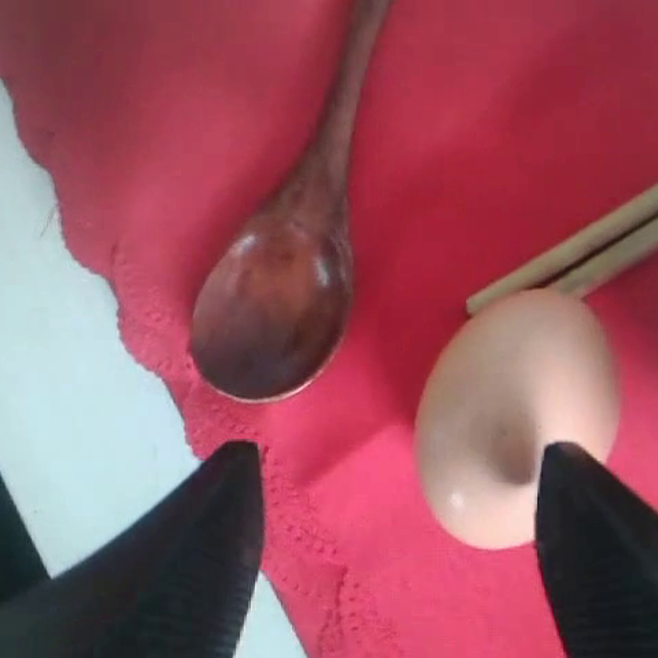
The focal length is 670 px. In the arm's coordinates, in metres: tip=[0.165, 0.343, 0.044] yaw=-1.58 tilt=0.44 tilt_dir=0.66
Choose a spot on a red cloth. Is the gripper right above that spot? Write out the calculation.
Red cloth: at (517, 117)
Spot straight below the gripper: (434, 458)
Offset right in the image ≈ 0.012 m
Offset up in the image ≈ 0.081 m
Image right, in the arm's axes = (cos(yaw), sin(yaw)) = (cos(-1.58), sin(-1.58)) = (-0.009, -1.000)
Image up, in the arm's axes = (-sin(yaw), cos(yaw)) = (1.000, -0.009)
Move = offset right * image right + offset up * image up = 0.012 * (-0.009, -1.000) + 0.081 * (1.000, -0.009) = (0.081, -0.013) m
Target = tip + move = (0.165, 0.343) + (0.081, -0.013) = (0.246, 0.330) m
Length of the move = sqrt(0.081^2 + (-0.013)^2) = 0.082 m
Lined up (within 0.02 m)? 0.082 >= 0.02, so no
